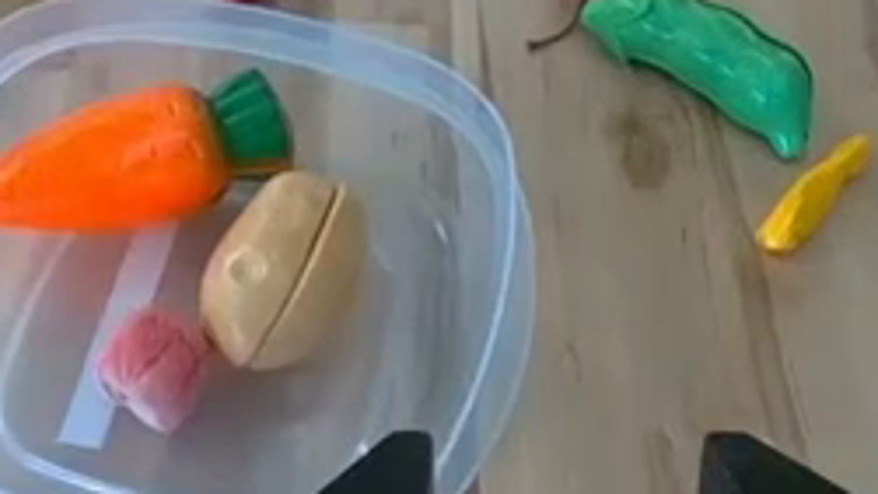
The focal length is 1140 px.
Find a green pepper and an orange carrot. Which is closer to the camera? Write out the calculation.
Green pepper: pixel (659, 26), depth ≈ 38.9 cm
Orange carrot: pixel (131, 162), depth ≈ 30.5 cm
Compare the depths: 30.5 < 38.9
Answer: orange carrot
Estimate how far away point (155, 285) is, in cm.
31.9
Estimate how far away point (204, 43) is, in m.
0.377
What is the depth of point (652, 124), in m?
0.388
